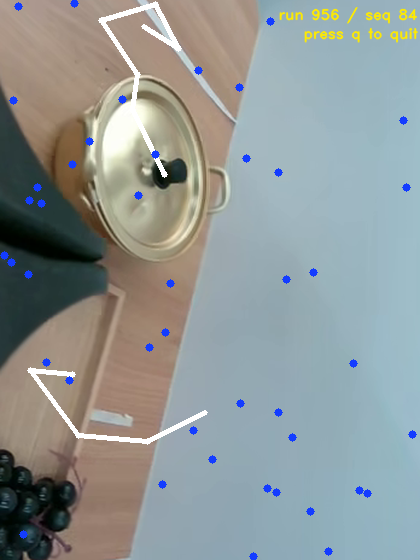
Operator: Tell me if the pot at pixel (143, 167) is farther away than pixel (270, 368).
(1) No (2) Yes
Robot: 1
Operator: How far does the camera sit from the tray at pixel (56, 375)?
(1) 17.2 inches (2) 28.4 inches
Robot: 1
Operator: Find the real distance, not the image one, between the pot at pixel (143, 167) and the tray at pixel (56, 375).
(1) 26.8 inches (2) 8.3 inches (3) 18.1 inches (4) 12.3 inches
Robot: 2
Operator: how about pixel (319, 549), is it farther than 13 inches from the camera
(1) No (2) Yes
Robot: 2
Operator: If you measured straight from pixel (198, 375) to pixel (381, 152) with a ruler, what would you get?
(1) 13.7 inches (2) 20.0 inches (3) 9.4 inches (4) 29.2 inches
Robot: 1
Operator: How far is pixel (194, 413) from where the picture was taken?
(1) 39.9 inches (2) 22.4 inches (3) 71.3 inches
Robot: 2
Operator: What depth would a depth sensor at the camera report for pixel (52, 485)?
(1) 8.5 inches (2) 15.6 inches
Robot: 2
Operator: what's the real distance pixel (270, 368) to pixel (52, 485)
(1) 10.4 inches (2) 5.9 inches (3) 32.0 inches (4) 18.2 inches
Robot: 1
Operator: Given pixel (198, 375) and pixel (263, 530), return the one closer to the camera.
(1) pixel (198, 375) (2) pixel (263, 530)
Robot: 2
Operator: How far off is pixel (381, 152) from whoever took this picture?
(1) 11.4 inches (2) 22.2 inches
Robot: 2
